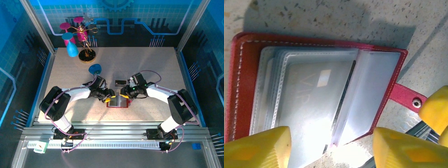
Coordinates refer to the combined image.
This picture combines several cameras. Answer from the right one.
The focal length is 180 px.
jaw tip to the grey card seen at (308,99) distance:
24 millimeters.
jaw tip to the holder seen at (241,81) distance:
52 millimeters.
